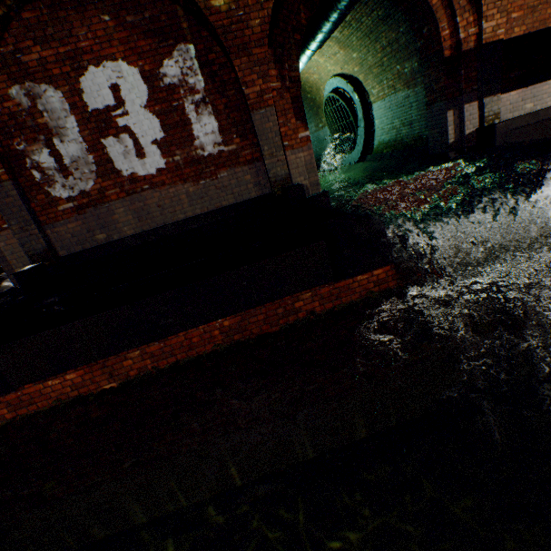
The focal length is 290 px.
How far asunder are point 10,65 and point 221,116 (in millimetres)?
3559

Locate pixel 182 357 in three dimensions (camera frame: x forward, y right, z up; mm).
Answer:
(4630, -1499, -1303)

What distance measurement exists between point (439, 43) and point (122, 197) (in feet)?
24.0

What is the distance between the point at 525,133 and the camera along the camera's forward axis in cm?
657

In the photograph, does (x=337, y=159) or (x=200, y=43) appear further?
(x=337, y=159)

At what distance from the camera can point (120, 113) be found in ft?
17.4

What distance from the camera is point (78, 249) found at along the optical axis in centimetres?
589

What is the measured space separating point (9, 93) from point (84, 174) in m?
1.64

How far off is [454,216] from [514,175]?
1202mm

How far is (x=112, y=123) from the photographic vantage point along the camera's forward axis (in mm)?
5339

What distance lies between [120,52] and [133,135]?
1341 millimetres

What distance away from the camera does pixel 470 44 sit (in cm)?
605

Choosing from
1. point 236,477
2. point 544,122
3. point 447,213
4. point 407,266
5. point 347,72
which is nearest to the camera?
point 407,266

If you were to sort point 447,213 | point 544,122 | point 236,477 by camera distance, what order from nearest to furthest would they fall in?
point 447,213, point 236,477, point 544,122

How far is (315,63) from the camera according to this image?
11201mm

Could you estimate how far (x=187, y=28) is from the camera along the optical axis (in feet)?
16.8

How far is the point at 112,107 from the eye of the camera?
5.26 meters

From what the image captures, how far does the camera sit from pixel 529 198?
4.86 meters

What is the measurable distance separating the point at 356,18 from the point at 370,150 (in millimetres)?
4229

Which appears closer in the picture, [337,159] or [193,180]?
[193,180]

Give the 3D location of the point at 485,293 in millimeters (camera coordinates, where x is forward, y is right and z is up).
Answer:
(5675, 4035, -345)

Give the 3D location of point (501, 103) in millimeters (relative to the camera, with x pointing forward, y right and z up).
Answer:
(6690, 5152, 3921)

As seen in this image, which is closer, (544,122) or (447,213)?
(447,213)
